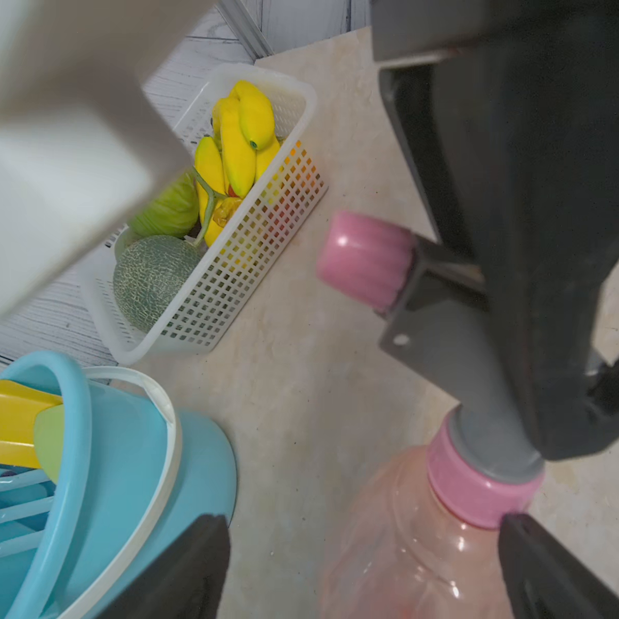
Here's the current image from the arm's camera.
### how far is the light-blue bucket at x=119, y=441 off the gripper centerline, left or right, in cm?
17.2 cm left

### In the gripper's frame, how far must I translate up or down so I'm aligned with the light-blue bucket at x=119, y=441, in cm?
10.0 cm down

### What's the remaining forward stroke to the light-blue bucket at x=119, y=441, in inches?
5.1 in

